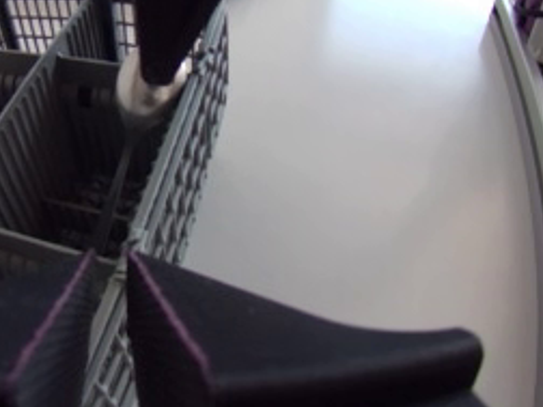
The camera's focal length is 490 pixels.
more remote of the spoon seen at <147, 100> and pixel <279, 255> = pixel <279, 255>
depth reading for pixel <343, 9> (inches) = 18.1
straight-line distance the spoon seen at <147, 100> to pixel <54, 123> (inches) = 2.7
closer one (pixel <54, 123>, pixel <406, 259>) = pixel <54, 123>
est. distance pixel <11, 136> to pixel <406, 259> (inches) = 9.5
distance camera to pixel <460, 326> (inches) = 11.2
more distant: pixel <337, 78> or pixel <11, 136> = pixel <337, 78>
